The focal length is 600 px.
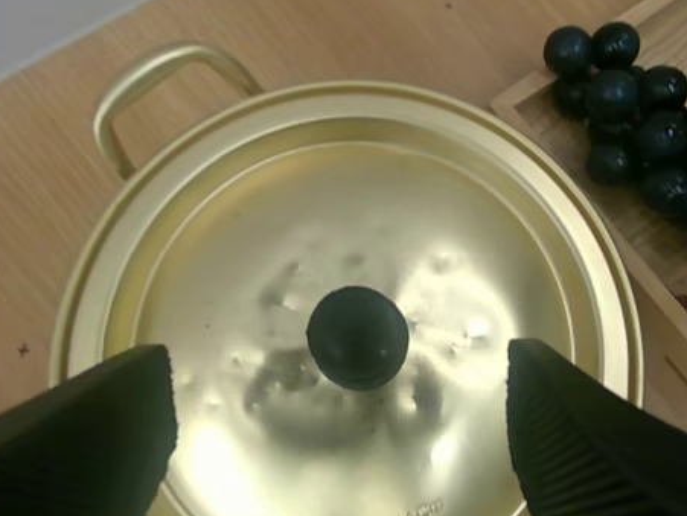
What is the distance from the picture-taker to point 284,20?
287mm

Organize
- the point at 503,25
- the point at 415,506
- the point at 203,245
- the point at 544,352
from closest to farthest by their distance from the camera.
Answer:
the point at 544,352 < the point at 415,506 < the point at 203,245 < the point at 503,25

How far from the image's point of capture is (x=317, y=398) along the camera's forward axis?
169 millimetres

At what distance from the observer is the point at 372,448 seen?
6.55 inches

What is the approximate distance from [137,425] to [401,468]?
81mm

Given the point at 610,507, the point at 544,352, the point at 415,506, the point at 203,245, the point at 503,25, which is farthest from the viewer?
the point at 503,25

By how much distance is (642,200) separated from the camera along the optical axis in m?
0.224

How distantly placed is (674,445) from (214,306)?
136 mm

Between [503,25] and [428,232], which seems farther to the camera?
[503,25]

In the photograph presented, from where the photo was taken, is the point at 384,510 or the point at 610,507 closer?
the point at 610,507

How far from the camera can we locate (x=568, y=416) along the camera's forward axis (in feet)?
0.274

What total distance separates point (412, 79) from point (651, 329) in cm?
15.5

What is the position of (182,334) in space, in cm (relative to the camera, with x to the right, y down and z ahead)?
(-4.7, 2.2, 18.0)

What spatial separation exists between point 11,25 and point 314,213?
206mm

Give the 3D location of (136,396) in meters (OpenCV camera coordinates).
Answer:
(-0.036, 0.024, 0.111)

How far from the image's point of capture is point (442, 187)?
189mm

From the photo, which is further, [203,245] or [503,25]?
[503,25]

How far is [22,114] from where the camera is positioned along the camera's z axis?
11.04 inches

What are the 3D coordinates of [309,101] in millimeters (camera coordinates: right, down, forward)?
(-11, -51, 193)

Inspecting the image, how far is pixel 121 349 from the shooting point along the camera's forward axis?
7.05 inches

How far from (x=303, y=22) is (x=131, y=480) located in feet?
0.773

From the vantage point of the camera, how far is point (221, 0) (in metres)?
0.291
